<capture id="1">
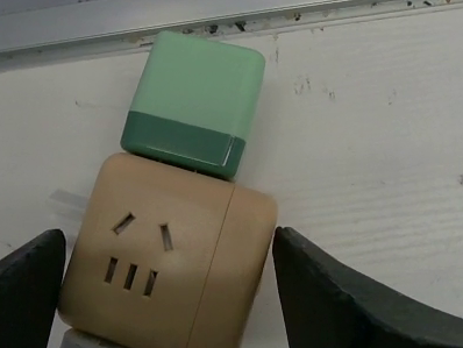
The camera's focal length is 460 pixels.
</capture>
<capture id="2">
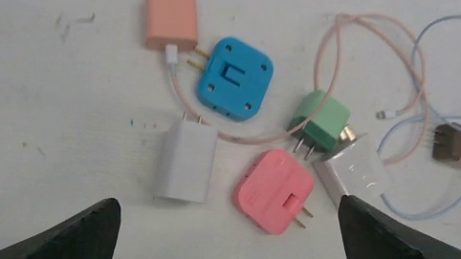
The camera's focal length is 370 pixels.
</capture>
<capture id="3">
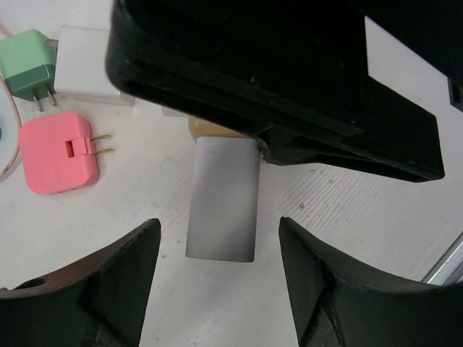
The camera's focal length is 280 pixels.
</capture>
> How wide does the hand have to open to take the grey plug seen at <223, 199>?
28 millimetres
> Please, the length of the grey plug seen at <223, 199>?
53 millimetres
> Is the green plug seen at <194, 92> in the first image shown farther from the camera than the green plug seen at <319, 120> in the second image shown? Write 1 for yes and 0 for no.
0
